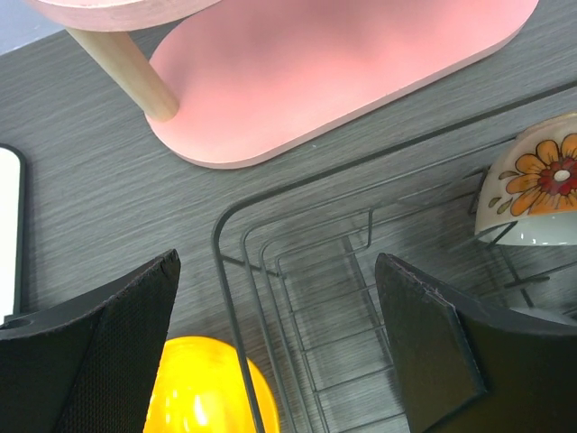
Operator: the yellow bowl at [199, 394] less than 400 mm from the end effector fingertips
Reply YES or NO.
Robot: YES
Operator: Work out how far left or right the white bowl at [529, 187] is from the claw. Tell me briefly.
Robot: Just about 128 mm right.
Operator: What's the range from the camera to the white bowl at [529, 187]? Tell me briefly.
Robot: Roughly 180 mm from the viewpoint.
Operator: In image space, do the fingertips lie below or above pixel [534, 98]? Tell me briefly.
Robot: In the camera image, the fingertips are below pixel [534, 98].
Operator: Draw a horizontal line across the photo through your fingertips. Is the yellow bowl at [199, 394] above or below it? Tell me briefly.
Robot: The yellow bowl at [199, 394] appears below the fingertips in the photo.
